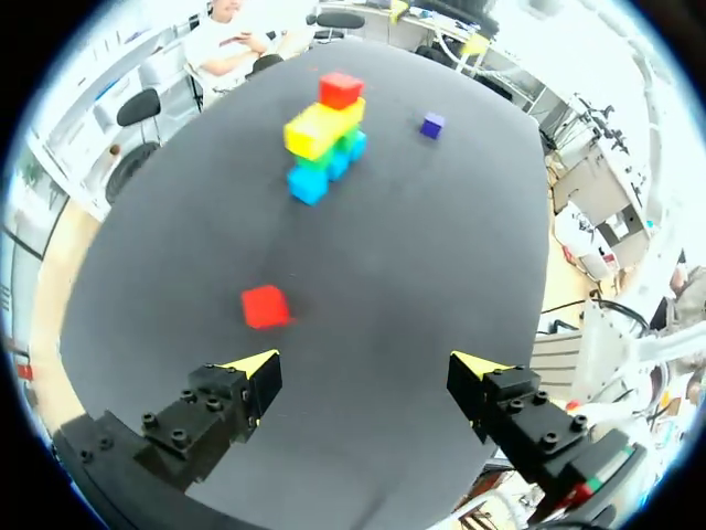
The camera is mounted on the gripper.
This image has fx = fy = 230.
The 3D distance between the point at [407, 237] and the point at [357, 423] comes to 20.5 centimeters.
The camera depth at the point at [506, 150] is 36.4 centimeters.
The z-distance from the camera to the point at [407, 237] is 25.9 centimeters.
The vector from the point at [297, 340] to the point at [417, 382] has a length of 12.6 centimeters.
